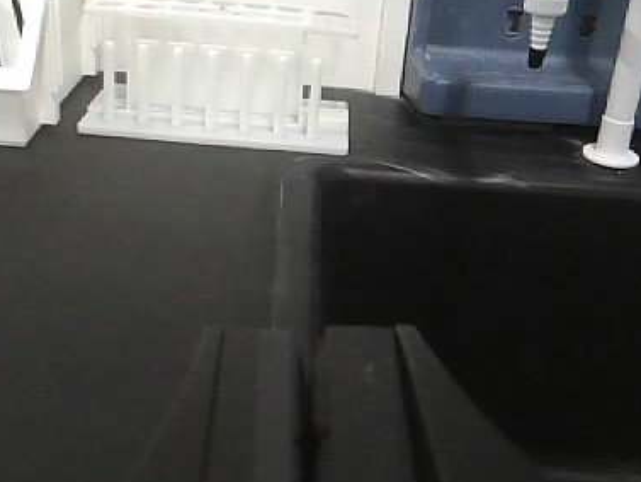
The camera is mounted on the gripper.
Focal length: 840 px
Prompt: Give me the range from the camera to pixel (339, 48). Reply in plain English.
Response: Pixel (339, 48) appears at a camera distance of 730 mm.

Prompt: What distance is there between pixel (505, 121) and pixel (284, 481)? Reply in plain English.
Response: The Euclidean distance from pixel (505, 121) to pixel (284, 481) measures 645 mm.

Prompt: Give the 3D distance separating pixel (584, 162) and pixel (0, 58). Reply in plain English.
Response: Measured point to point, pixel (584, 162) and pixel (0, 58) are 527 mm apart.

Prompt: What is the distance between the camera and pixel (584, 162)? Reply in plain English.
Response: Pixel (584, 162) sits 665 mm from the camera.

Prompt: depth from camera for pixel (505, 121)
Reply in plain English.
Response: The image puts pixel (505, 121) at a depth of 701 mm.

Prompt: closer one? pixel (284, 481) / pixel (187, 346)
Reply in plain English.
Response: Comparing pixel (284, 481) with pixel (187, 346), the nearer to the camera is pixel (284, 481).

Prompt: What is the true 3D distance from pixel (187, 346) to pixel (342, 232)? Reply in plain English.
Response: Pixel (187, 346) and pixel (342, 232) are 315 mm apart.

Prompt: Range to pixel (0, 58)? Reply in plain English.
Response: The z-distance from the camera to pixel (0, 58) is 772 mm.

